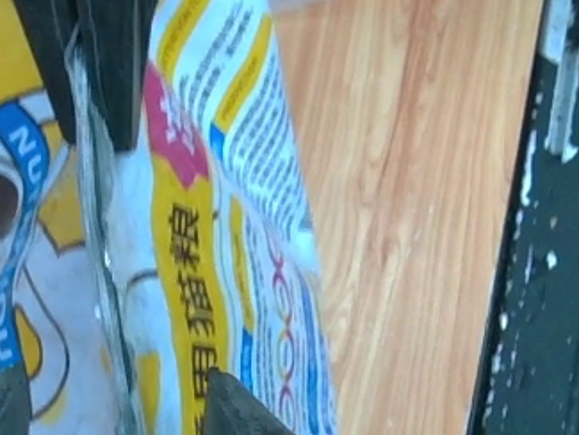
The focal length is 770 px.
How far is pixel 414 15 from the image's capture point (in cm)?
48.4

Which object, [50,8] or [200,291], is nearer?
[50,8]

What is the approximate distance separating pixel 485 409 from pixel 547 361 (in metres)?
0.042

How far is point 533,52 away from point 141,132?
0.364 metres

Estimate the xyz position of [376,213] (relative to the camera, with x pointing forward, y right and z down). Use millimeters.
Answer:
(446, 45, -1)

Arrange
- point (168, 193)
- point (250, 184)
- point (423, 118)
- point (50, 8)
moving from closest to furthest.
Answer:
1. point (50, 8)
2. point (168, 193)
3. point (250, 184)
4. point (423, 118)

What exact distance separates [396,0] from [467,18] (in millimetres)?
41

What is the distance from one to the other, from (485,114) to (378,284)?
0.116 meters

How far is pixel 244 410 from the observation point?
0.118 metres

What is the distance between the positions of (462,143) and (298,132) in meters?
0.090

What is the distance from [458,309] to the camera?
1.429 feet

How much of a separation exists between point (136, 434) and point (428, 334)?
0.294 meters

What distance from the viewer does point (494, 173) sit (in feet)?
1.511

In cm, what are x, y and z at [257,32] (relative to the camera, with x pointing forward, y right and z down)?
(25.7, -1.2, -5.9)

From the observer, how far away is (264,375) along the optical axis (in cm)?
22.2

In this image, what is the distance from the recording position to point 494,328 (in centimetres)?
43.6

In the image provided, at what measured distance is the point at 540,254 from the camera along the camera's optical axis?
17.74 inches

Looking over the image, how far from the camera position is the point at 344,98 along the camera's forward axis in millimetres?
463

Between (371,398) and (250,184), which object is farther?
(371,398)

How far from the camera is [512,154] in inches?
18.31

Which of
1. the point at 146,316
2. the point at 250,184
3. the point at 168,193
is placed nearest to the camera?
the point at 146,316

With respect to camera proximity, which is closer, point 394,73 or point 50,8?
point 50,8

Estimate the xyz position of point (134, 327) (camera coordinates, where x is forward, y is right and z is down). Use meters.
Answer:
(0.156, -0.032, 0.023)
